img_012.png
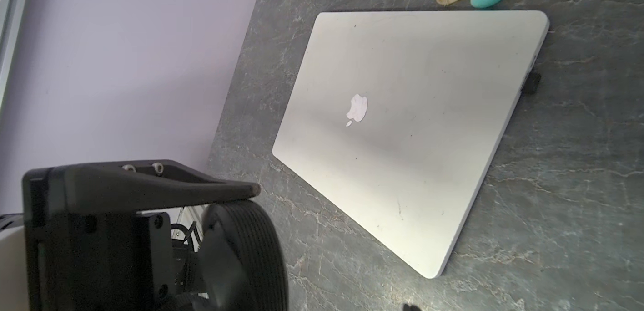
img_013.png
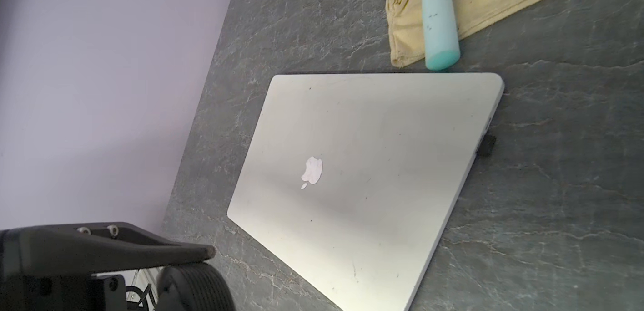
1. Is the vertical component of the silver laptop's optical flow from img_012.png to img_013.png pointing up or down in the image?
Down.
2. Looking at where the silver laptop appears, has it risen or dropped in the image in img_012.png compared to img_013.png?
Risen.
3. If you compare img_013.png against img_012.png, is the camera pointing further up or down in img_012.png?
Down.
